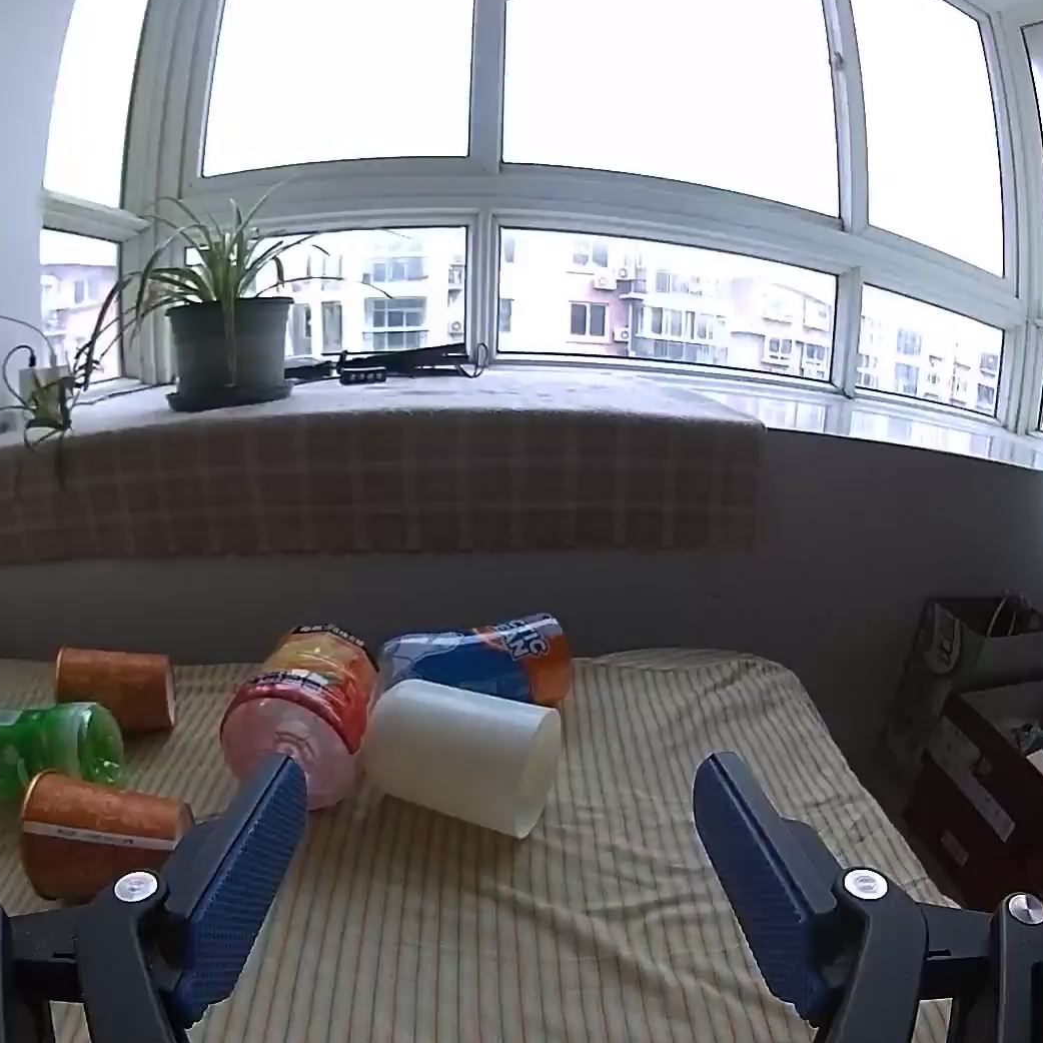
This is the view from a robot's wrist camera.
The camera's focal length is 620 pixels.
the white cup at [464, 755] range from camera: 12.1 inches
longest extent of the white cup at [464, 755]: 4.2 inches
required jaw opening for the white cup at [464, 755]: 2.7 inches
